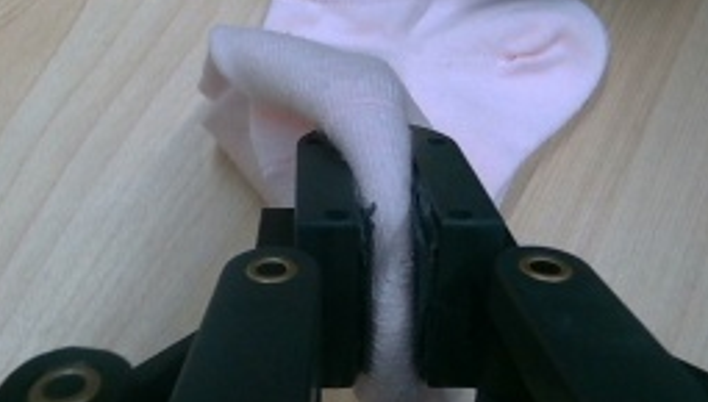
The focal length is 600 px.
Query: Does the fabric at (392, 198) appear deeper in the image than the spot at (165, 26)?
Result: no
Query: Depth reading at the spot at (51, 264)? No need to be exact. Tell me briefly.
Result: Depth: 15 centimeters.
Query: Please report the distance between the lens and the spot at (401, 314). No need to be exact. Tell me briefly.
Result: About 9 centimeters from the camera.
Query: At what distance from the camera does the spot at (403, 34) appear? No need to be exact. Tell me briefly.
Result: 18 centimeters from the camera.
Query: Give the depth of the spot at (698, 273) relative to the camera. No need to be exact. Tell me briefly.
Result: 16 centimeters.
